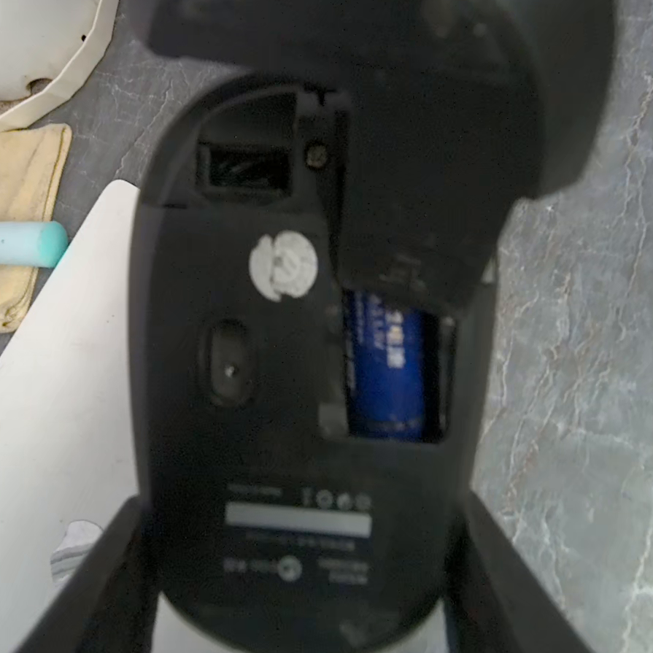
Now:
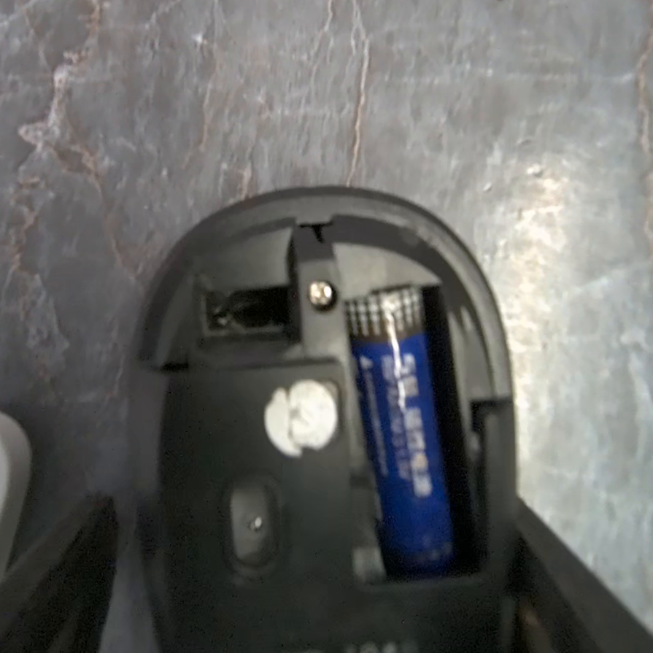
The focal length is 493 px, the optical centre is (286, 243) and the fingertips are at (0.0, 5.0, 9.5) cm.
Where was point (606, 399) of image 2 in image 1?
out of view
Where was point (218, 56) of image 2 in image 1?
[559, 218]
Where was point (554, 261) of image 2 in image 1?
out of view
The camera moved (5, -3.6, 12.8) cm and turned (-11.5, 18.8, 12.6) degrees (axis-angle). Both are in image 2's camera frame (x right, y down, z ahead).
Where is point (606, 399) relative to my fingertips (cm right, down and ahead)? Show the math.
Same point in image 1: out of view, so can't triangulate
Depth by eye ~ 9.9 cm
Right of the camera ~ 6.4 cm
Down from the camera ~ 2.9 cm
From the fingertips = (right, down, depth) - fingertips = (6.4, 2.9, 9.9) - (0.0, 5.0, 9.5) = (6.4, -2.1, 0.4) cm
Between the fingers? no
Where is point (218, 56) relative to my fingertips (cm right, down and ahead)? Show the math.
Same point in image 1: (559, 218)
Lens distortion: small
With the camera's turn undone = (559, 218) rotated by (11.5, -18.8, -12.6) degrees = (360, 86)
Disparity in x = 360 - 218 = 142 px
Pixels from centre = 360 - 286 = 74 px
Depth = (focal length * move right - pixels from centre * move ahead) / disparity = (493 * 5 - 74 * 12.8) / 142 = (2465 - 947.2) / 142 = 1517.8 / 142 = 10.7 cm
Right of the camera ~ -1.5 cm
Down from the camera ~ -3.8 cm
From the fingertips = (right, down, depth) - fingertips = (-1.5, -3.8, 10.7) - (0.0, 5.0, 9.5) = (-1.5, -8.8, 1.2) cm
Between the fingers? no
